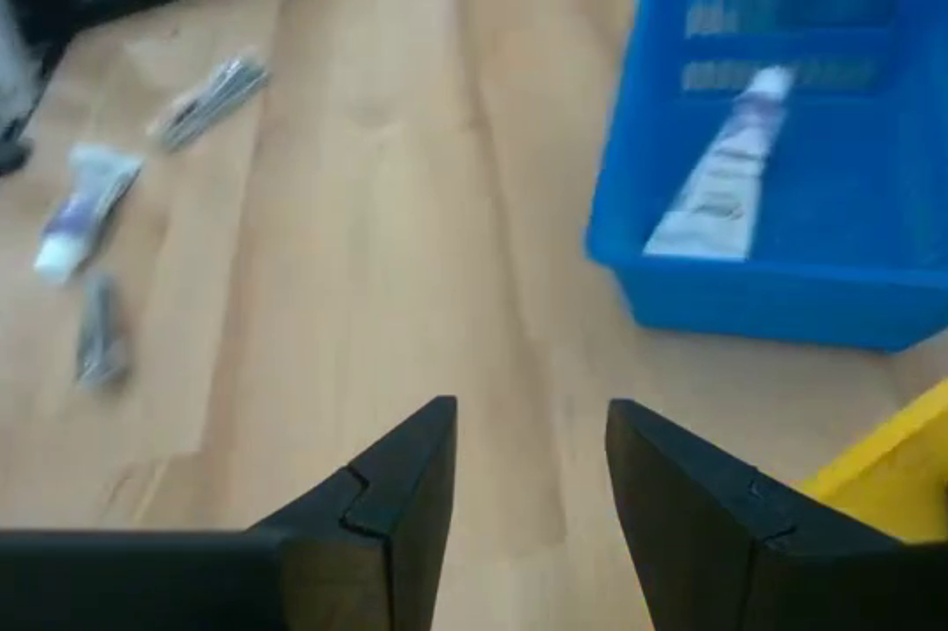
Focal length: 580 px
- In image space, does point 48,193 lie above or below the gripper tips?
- Above
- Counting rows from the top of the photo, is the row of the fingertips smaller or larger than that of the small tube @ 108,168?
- Larger
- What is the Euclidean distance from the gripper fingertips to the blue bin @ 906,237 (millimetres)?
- 174 mm
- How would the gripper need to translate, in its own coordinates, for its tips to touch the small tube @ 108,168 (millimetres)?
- 234 mm left, 22 mm up, 247 mm forward
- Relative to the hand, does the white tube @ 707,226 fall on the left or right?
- Right
